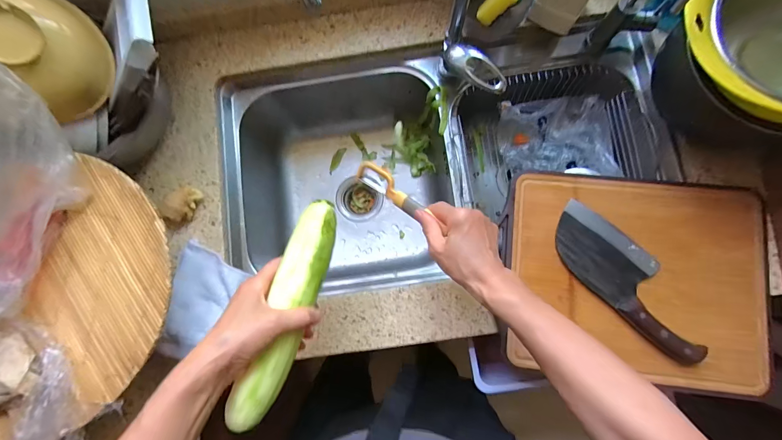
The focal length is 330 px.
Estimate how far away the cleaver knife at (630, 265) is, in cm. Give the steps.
Opposite edges: (558, 219), (708, 349)
True span across the view ≈ 28.3 cm
Span in pixels = √((708 - 558)² + (349 - 219)²) = 198 px
Distance = focal length × true span / span in pixels = 330 × 28.3 / 198 = 47.2 cm
